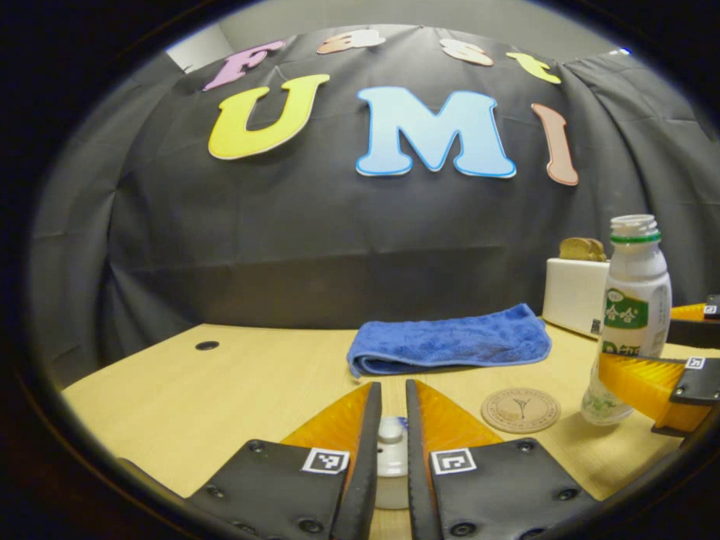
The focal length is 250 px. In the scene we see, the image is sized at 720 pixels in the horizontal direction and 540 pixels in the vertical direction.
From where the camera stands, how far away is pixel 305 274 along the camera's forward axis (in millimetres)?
556

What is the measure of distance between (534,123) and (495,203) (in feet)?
1.123

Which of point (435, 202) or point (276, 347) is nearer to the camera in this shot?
point (276, 347)

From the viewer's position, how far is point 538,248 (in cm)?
48.7

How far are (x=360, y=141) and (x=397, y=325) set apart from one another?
499 millimetres

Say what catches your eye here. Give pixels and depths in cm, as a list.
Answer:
- tabletop [229,389]: 28.9 cm
- coaster [521,410]: 17.7 cm
- teapot lid [390,435]: 8.1 cm
- towel [449,342]: 35.8 cm

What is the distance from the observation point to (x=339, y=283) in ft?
1.815

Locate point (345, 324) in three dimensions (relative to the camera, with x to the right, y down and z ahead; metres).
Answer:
(-0.037, 0.147, 0.571)

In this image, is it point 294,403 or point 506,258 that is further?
point 506,258

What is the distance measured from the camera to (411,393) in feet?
0.395

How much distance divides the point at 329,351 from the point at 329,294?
0.157 meters

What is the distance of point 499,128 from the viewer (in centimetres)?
45.7

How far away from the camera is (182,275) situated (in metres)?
0.572

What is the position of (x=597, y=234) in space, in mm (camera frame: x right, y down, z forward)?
(662, -123, 438)

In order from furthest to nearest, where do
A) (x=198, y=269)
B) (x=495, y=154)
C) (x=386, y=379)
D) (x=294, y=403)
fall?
(x=198, y=269) → (x=495, y=154) → (x=386, y=379) → (x=294, y=403)

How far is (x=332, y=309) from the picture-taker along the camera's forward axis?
0.566 meters

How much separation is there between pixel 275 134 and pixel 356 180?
273 millimetres

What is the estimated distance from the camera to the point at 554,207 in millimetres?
462
